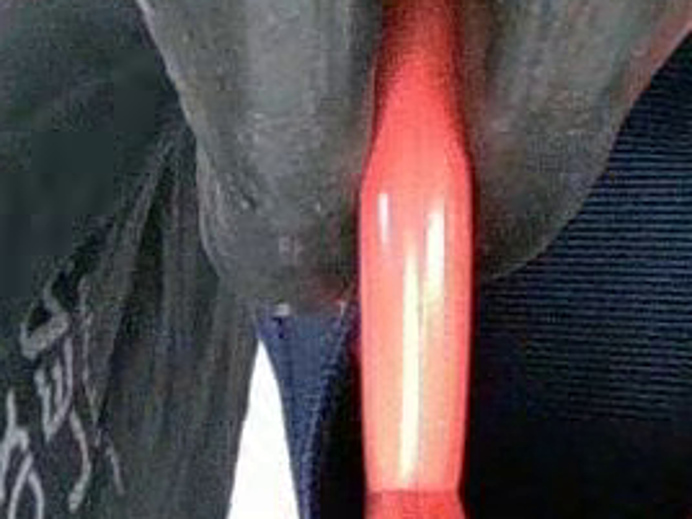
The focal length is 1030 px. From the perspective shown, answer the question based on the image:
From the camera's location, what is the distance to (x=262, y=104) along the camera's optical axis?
6.2 cm

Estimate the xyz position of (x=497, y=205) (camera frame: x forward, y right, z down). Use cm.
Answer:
(7.4, 1.1, -0.4)

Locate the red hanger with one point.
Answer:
(429, 453)

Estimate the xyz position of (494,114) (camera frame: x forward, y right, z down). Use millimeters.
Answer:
(66, 10, -9)

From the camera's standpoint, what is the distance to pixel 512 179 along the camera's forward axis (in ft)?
0.233

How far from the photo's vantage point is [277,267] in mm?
80

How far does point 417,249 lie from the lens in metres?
0.069

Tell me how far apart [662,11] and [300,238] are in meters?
0.030

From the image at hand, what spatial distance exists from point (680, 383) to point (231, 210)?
0.078 metres

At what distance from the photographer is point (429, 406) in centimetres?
7.3

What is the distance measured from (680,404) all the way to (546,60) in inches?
3.25

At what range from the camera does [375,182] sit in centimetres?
6.9

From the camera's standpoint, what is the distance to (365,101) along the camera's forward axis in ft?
0.211

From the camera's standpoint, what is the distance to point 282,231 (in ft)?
0.246

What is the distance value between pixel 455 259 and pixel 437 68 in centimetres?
1.3
